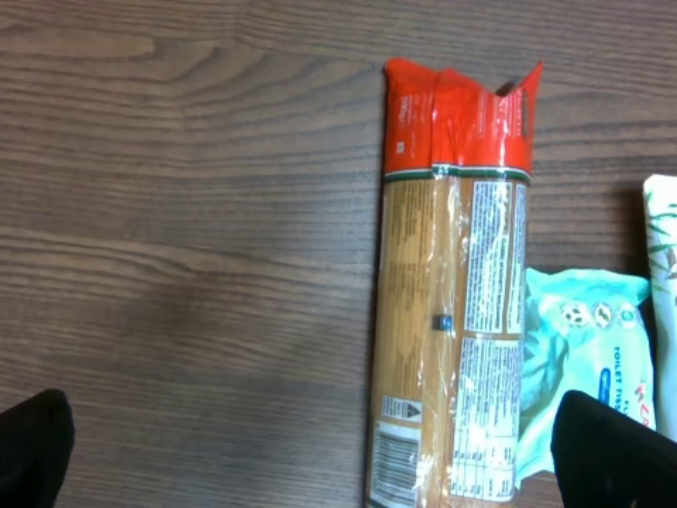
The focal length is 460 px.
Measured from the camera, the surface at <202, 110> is 27.0 cm away.
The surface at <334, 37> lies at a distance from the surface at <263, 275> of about 15.0 cm.
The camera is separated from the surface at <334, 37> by 27.6 cm.
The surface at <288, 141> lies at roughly 27.3 cm from the camera.
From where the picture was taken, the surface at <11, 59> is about 26.3 cm away.
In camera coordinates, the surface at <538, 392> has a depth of 26.1 cm.
